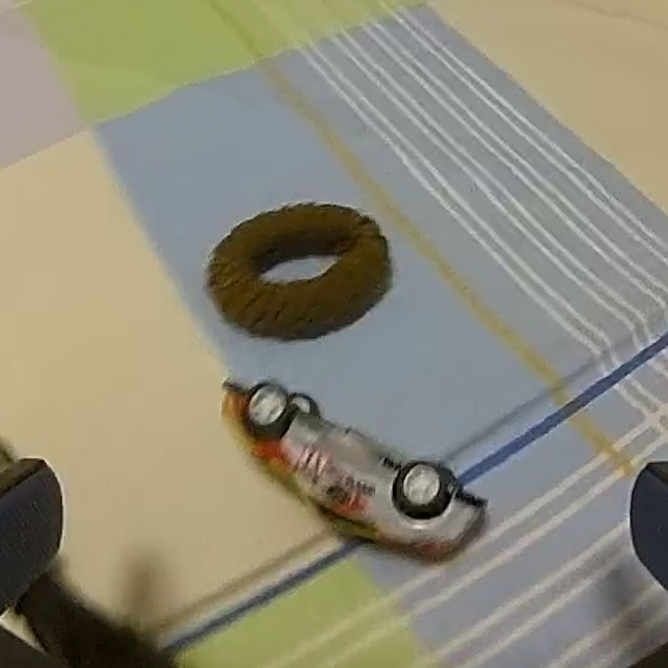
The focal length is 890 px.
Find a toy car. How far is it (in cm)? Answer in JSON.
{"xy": [354, 481], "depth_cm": 18.5}
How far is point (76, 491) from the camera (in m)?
0.210
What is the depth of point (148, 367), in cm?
23.5
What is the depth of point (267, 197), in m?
0.278
